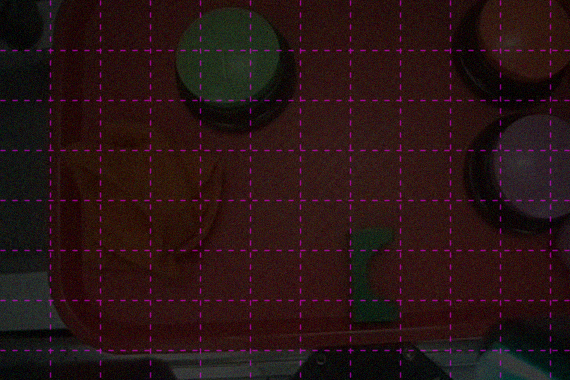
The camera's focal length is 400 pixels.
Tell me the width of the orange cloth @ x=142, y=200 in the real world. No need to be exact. 9 cm.
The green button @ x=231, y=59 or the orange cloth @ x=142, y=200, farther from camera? The green button.
